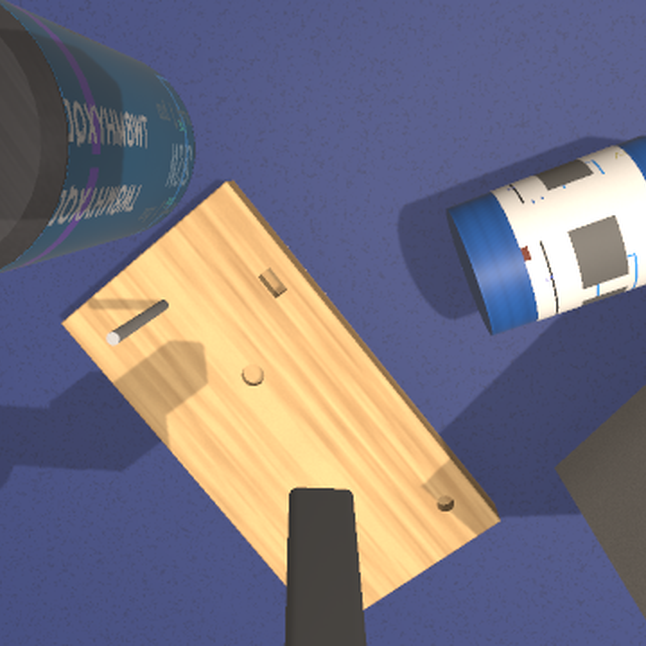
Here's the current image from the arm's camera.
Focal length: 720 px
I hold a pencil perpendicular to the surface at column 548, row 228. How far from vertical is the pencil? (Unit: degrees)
21°
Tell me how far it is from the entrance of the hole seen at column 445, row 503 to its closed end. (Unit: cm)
0.6 cm
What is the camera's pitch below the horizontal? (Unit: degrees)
77°
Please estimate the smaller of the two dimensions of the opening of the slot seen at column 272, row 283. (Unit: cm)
0.6 cm
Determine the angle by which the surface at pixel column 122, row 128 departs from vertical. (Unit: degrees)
0°
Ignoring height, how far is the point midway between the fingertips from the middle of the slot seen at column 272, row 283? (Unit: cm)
3.4 cm
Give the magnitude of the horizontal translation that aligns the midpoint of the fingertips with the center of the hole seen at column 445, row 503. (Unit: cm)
10.1 cm
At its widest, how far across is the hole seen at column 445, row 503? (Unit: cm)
0.7 cm
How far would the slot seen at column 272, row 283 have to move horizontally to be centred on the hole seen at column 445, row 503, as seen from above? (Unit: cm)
10.5 cm
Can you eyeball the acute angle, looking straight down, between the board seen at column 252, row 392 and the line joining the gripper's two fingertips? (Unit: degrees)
49°
